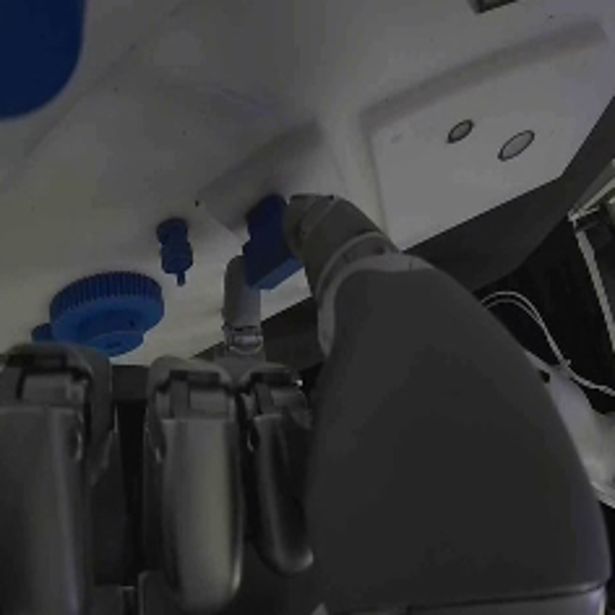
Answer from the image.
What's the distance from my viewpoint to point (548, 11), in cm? From the viewpoint of this photo, point (548, 11) is 9.5 cm away.
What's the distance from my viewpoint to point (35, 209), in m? The distance from the camera to point (35, 209) is 0.098 m.
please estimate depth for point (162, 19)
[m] The estimated depth of point (162, 19) from the camera is 0.066 m.
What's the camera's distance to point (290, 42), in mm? Measured from the camera, point (290, 42) is 90 mm away.
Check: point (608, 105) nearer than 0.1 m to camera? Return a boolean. False
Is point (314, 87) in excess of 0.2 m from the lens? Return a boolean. False
